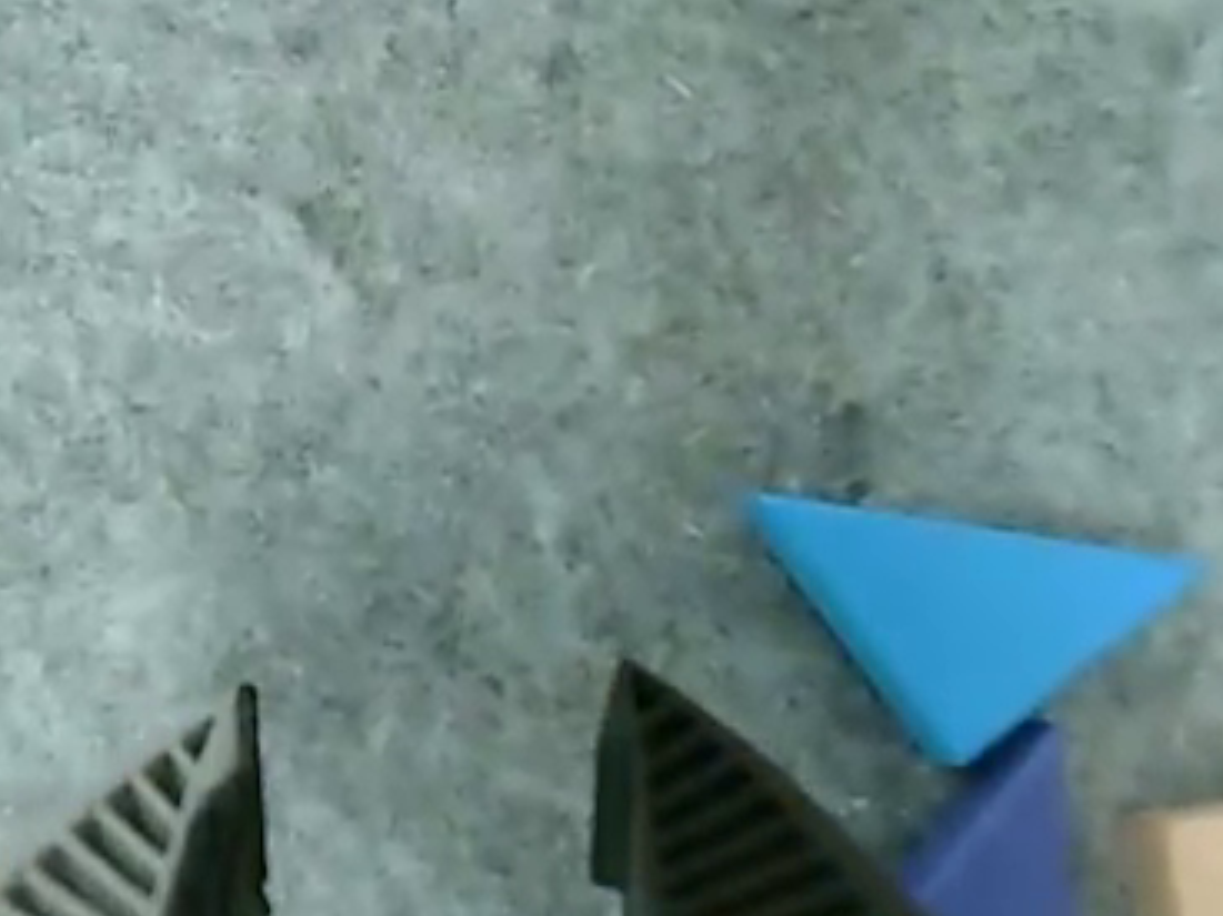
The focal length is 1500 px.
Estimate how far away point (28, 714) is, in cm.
15.4
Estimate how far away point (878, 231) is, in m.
0.17
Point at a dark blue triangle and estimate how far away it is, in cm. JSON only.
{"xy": [988, 874], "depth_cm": 14.8}
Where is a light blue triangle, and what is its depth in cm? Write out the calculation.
Position in the image: (964, 624)
Edge pixels: (941, 760), (977, 526)
Size in the image = √((977 - 941)² + (760 - 526)²) = 237 px
Real size ≈ 2.4 cm
Depth = focal length · real size / size in the image = 1500 · 2.4 / 237 = 15.2 cm
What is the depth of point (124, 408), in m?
0.16
